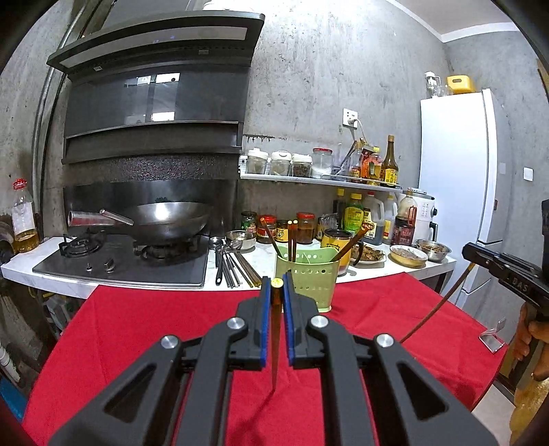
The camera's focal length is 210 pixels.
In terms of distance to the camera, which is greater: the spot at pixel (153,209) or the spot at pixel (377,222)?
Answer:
The spot at pixel (377,222).
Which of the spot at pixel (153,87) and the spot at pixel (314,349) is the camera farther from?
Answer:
The spot at pixel (153,87).
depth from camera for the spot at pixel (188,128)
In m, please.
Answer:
0.729 metres.
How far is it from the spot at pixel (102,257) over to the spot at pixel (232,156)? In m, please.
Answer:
0.652 metres.
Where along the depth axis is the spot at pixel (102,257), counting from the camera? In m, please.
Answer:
0.563 metres.
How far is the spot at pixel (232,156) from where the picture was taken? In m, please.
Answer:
0.837 metres.
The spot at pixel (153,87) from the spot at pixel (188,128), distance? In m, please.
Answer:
0.257 metres.
